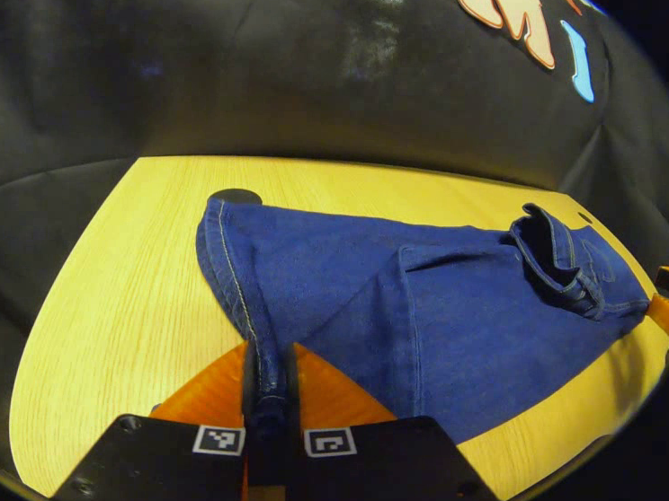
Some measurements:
### From the surface at x=197, y=396, how far is the surface at x=387, y=85?
A) 41.3 centimetres B) 67.0 centimetres C) 108.6 centimetres
A

### From the surface at x=483, y=109, how far is the surface at x=475, y=68?
A) 7.7 centimetres B) 12.2 centimetres
A

### From the surface at x=253, y=354, how far is the surface at x=146, y=251?
A) 15.4 centimetres B) 9.2 centimetres
A

### Does the surface at x=146, y=251 lie farther from the camera than the surface at x=475, y=68?
A) Yes B) No
B

### What's the distance to the surface at x=197, y=396 from the camera position?
A) 2.7 centimetres B) 4.7 centimetres C) 8.2 centimetres
C

